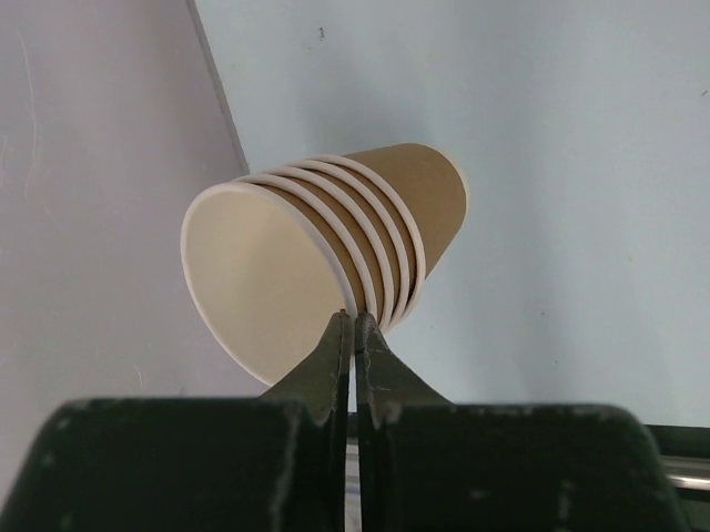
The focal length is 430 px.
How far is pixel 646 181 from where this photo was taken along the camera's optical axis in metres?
0.255

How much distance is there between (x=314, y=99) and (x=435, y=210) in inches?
6.94

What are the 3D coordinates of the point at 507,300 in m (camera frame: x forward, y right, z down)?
(0.316, 0.109, 0.023)

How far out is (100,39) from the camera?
1.078 ft

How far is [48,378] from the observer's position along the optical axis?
276mm

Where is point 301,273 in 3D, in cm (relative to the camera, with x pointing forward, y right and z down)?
(19.5, -2.6, 0.2)

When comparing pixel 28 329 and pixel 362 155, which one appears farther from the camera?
pixel 28 329

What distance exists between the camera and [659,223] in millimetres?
259

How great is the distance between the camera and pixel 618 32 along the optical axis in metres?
0.237

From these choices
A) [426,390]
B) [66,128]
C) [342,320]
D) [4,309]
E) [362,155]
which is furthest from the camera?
[66,128]

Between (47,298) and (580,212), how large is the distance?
35.0cm

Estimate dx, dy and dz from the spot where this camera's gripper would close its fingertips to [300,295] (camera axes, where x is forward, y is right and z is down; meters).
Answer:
(0.045, -0.024, -0.006)

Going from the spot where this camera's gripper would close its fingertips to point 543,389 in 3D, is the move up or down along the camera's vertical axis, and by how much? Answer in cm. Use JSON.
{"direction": "down", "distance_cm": 7.4}

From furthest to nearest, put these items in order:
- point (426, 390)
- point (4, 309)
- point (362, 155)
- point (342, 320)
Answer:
1. point (4, 309)
2. point (362, 155)
3. point (342, 320)
4. point (426, 390)

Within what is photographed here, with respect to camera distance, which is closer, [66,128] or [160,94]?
[66,128]

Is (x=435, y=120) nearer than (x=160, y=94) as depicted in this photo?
Yes

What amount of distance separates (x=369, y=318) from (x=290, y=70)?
10.26 inches

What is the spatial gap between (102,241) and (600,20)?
1.153 feet

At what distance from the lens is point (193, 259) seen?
175mm

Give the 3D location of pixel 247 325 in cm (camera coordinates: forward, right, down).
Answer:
(18.8, -4.8, 2.4)

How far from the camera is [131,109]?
345mm

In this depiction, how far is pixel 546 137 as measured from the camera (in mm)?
270

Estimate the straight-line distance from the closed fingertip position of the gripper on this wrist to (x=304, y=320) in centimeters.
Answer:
4.8

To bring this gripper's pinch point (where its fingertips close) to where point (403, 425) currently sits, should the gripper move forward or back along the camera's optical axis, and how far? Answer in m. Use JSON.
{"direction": "back", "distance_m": 0.115}

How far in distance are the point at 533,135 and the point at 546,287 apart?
0.104m

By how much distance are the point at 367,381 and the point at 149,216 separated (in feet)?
1.046

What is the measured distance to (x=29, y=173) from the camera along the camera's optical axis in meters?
0.279
